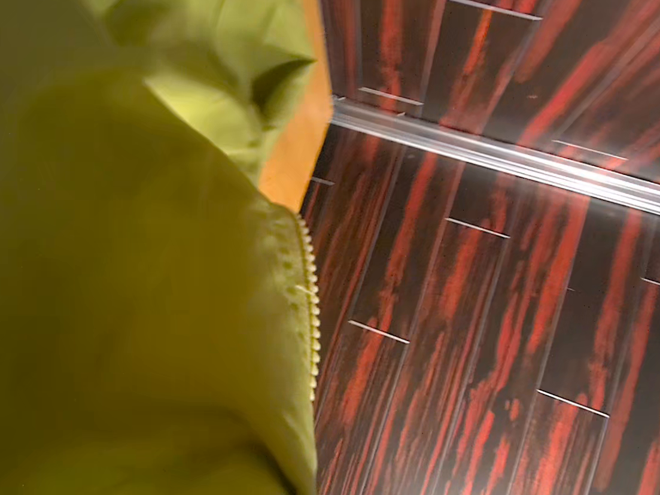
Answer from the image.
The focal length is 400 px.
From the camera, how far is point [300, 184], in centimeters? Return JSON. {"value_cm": 70.2}
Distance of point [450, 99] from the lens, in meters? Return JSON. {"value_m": 0.702}
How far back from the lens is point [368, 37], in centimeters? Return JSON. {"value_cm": 63.6}
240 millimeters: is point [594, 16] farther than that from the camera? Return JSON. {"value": true}
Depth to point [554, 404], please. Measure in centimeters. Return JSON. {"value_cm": 68.3}
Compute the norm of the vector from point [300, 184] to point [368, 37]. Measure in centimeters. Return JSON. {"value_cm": 22.5}
